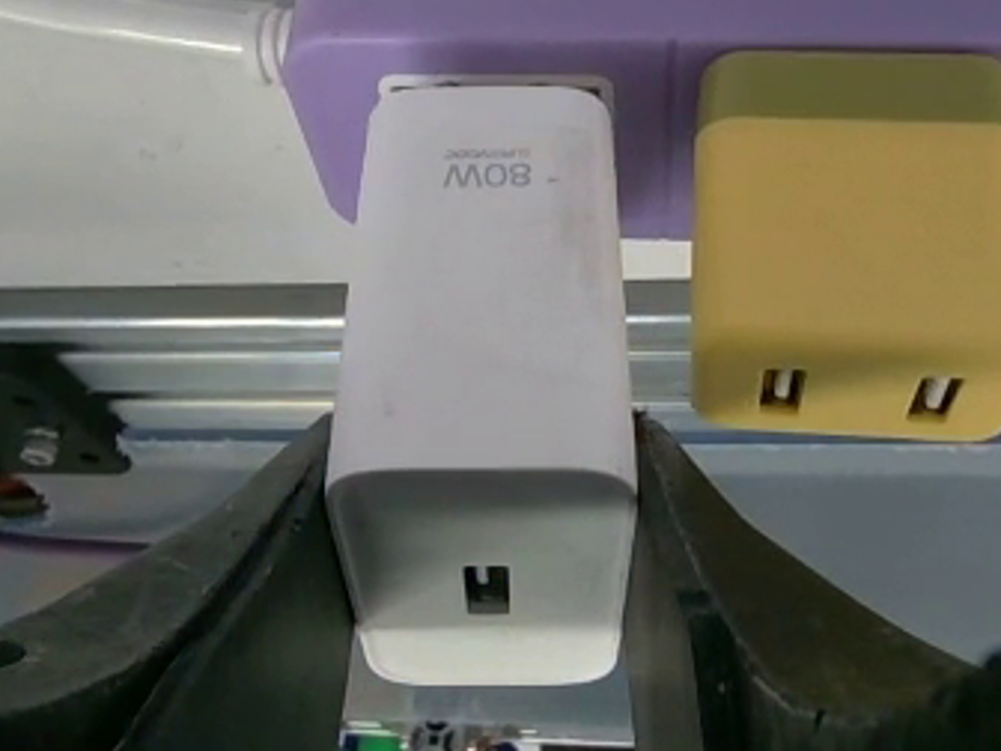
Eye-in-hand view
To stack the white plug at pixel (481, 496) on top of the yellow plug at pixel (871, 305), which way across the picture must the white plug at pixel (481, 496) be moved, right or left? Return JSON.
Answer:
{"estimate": "right"}
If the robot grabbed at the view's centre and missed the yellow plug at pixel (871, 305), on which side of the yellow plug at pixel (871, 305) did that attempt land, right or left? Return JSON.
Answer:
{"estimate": "left"}
